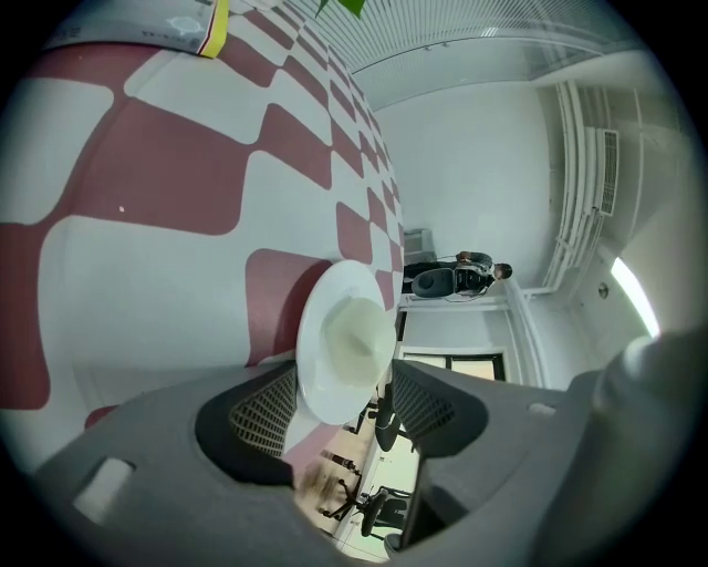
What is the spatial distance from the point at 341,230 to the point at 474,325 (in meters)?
3.333

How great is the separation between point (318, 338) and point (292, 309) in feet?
0.096

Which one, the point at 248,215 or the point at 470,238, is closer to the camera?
the point at 248,215

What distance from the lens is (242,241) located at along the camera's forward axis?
0.271ft

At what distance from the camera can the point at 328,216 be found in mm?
154

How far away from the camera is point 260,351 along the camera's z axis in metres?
0.086

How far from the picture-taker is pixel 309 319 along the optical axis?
108 mm

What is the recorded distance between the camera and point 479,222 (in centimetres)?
208.5

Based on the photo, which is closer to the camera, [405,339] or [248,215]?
[248,215]

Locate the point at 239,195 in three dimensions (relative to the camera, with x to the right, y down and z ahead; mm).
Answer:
(-65, -51, 80)

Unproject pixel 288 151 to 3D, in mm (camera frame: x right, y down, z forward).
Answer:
(-51, -109, 112)

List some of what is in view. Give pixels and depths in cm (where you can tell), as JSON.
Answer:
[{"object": "counter", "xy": [167, 210]}, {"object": "plate", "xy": [319, 383], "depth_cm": 11.7}]

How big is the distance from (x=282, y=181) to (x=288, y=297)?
0.086 metres

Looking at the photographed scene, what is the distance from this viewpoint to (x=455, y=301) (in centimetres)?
279.8

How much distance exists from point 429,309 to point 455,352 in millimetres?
927

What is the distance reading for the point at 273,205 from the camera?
10.1cm

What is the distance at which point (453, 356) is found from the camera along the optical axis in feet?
8.226

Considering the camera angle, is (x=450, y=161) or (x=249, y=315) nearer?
(x=249, y=315)
